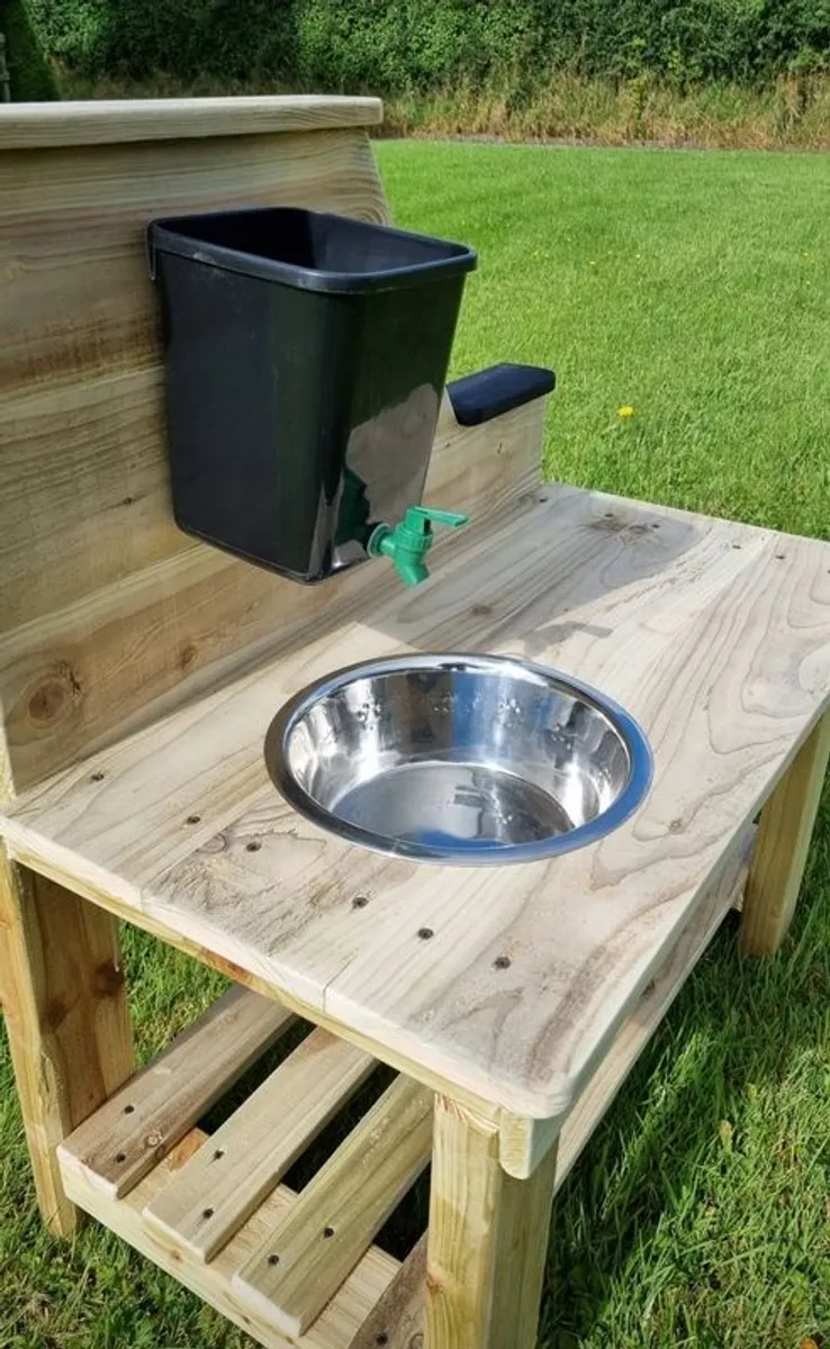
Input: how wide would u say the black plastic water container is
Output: 0.19 m
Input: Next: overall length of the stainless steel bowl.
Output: 0.32 m
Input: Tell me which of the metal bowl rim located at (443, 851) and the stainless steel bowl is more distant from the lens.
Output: the stainless steel bowl
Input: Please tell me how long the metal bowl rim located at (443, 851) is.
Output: 0.28 m
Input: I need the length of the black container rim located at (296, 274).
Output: 0.22 m
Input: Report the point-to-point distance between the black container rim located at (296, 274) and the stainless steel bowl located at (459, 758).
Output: 0.50 m
